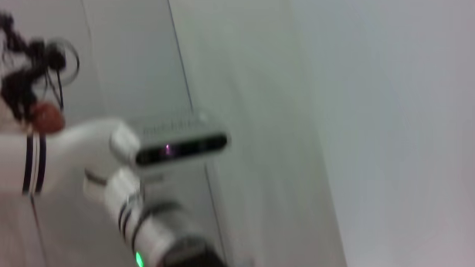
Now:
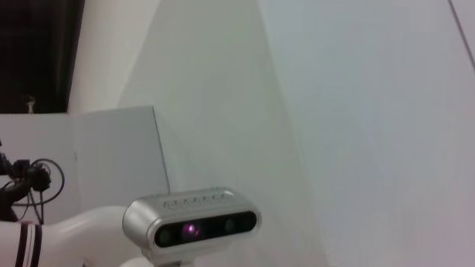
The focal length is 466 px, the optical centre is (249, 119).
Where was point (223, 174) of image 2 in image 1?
[233, 58]
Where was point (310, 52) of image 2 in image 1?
out of view
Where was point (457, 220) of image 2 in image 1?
[441, 127]
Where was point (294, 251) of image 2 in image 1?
[297, 135]
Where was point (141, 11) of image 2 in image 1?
out of view
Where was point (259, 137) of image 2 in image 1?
[267, 24]
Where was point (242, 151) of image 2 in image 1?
[251, 36]
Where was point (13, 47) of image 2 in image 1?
out of view
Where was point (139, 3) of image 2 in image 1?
out of view
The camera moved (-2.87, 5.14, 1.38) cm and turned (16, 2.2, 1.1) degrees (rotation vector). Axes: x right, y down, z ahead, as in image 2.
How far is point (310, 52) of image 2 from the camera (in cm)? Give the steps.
Match in image 1: out of view, so can't triangulate
Depth by eye ≈ 82.0 cm
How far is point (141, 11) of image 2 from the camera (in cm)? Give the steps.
Match in image 1: out of view, so can't triangulate
Depth by eye ≈ 226.2 cm
